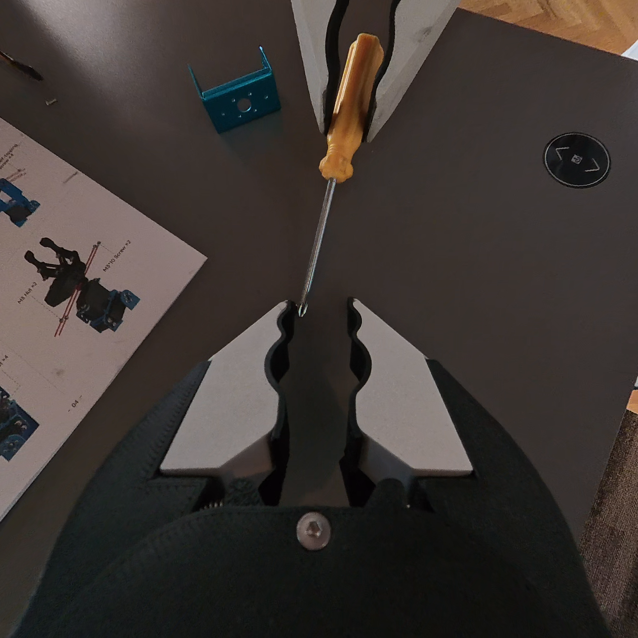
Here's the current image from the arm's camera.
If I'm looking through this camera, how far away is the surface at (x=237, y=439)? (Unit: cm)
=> 6.9 cm
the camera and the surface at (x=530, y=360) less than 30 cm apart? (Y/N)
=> Y
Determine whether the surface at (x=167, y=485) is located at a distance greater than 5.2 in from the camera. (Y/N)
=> N
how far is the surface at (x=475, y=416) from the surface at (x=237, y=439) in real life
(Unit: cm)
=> 6.1 cm
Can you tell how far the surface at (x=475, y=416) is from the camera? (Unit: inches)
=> 2.9 in
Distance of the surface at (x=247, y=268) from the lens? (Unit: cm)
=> 16.5 cm
